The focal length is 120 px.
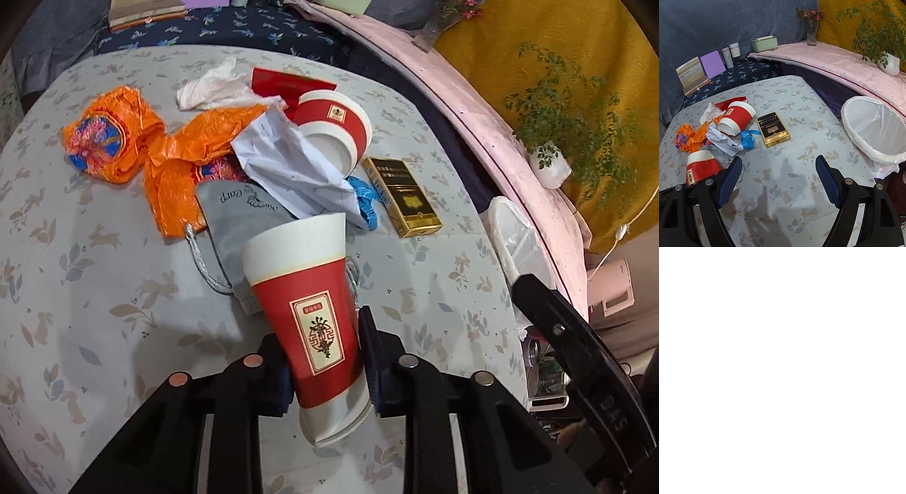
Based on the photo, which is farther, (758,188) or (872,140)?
(872,140)

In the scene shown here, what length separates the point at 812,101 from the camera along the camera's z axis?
338 millimetres

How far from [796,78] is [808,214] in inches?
18.33

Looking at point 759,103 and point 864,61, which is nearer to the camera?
point 759,103

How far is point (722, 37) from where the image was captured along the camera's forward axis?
676 mm

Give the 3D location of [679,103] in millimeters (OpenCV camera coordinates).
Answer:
(-821, -176, 664)

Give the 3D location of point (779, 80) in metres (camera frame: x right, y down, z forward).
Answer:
(-0.011, -0.177, 0.465)

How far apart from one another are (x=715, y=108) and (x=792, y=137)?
26.8 centimetres

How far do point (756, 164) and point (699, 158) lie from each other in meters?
0.111

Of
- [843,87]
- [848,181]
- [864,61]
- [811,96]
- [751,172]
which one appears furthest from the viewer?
[864,61]

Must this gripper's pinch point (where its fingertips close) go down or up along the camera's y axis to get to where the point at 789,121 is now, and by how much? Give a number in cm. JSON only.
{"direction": "up", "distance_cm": 4.7}

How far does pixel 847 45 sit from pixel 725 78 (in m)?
1.077

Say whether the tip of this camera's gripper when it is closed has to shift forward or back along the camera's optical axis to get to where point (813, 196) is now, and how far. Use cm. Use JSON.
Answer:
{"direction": "forward", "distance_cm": 3.7}

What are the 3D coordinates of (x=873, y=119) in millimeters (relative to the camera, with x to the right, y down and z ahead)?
(342, -19, 341)

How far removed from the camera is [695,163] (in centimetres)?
14.3

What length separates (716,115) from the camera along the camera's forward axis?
340 millimetres

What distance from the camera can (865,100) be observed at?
0.321 meters

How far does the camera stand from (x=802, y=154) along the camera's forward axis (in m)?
0.223

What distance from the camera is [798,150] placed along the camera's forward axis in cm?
23.1

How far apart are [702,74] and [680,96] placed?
0.810 feet

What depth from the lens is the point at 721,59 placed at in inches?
30.79

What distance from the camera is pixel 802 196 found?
167 millimetres

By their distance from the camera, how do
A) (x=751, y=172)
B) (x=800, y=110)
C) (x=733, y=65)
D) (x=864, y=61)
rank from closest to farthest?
(x=751, y=172), (x=800, y=110), (x=864, y=61), (x=733, y=65)

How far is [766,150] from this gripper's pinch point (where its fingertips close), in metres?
0.115

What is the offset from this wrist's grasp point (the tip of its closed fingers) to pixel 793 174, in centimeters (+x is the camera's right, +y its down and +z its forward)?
(2.3, 5.0, 7.1)

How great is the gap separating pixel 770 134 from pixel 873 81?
49.0cm

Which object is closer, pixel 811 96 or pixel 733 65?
pixel 811 96
